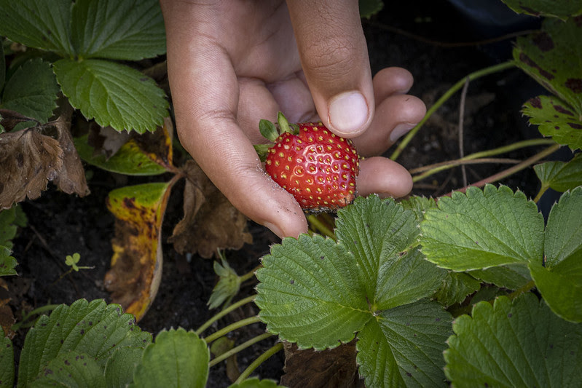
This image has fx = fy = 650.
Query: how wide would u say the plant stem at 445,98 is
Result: 0.3 centimetres.
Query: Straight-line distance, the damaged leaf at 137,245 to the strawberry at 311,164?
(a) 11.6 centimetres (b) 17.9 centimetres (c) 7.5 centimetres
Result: (c) 7.5 centimetres
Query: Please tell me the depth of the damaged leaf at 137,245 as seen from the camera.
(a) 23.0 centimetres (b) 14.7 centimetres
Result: (a) 23.0 centimetres
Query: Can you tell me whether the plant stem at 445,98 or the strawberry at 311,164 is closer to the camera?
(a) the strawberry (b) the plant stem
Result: (a) the strawberry
